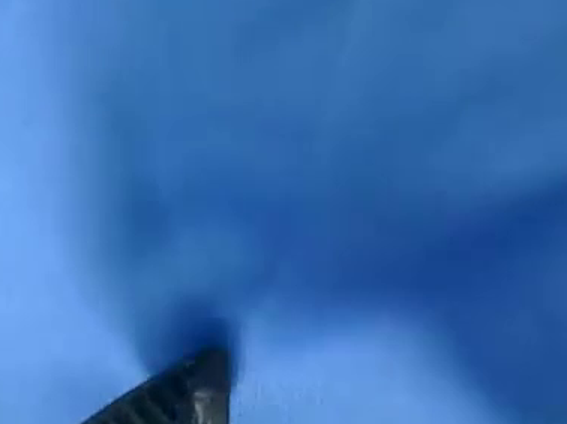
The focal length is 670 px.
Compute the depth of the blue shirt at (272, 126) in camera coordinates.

About 118 millimetres.

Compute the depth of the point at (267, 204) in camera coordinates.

About 123 millimetres.

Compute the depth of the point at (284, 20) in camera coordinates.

About 112 millimetres.

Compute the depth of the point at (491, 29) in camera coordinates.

About 108 millimetres.

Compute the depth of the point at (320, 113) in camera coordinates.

About 116 millimetres.

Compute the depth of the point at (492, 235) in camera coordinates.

About 117 millimetres.

